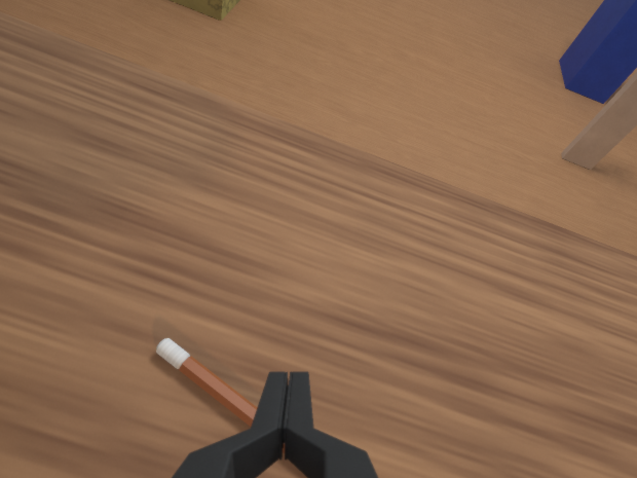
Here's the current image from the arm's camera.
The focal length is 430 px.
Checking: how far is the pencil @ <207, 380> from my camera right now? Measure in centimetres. 17.8 centimetres.
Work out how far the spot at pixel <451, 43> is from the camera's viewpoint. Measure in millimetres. 1823 millimetres.
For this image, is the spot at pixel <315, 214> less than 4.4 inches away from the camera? No.
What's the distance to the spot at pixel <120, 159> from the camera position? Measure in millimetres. 244 millimetres.
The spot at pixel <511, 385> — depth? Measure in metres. 0.219 metres.
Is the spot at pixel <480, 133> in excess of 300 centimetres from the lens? No.
